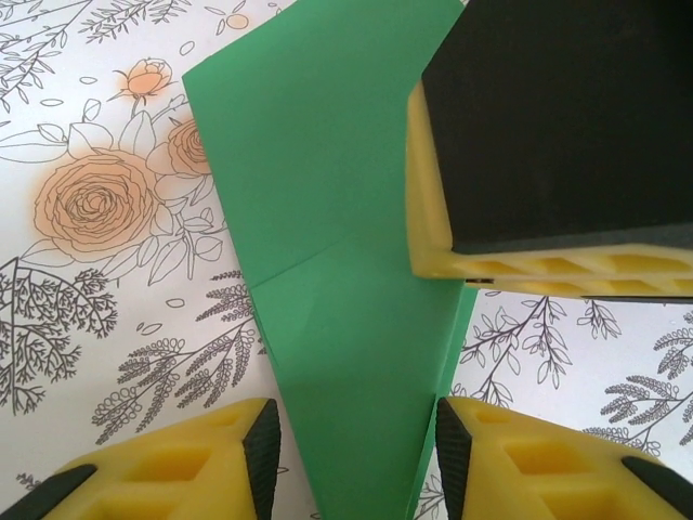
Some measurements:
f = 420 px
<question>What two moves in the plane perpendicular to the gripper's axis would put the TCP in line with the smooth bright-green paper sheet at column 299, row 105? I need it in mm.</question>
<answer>left 19 mm, up 57 mm</answer>
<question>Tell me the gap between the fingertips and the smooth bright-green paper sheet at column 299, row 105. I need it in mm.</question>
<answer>roughly 96 mm</answer>
